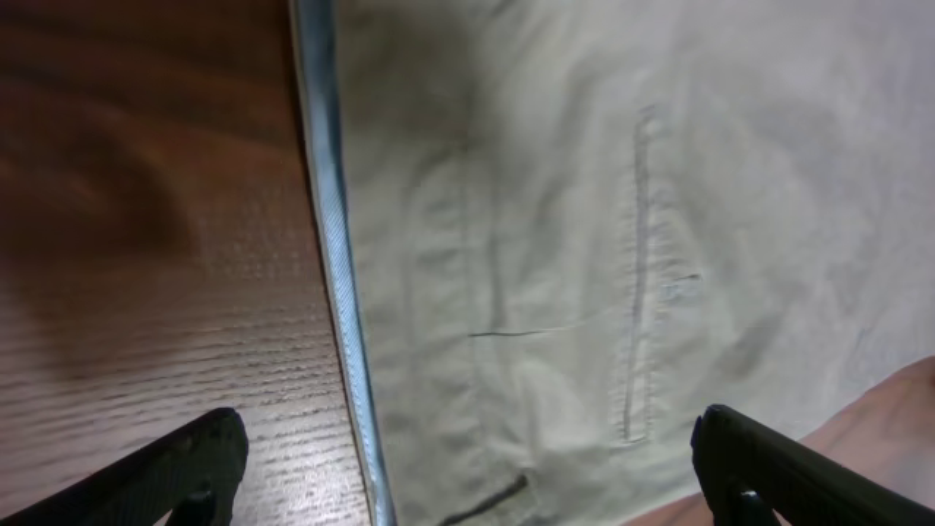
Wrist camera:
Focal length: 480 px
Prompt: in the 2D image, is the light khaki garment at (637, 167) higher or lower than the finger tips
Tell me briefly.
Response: In the 2D image, the light khaki garment at (637, 167) appears higher than the finger tips.

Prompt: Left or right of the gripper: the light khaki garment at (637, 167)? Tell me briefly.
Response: The light khaki garment? right.

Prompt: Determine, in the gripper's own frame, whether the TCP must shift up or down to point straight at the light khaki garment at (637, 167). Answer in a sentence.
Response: Move up.

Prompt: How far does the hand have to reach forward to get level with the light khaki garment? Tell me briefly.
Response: About 12.9 cm, forward only.

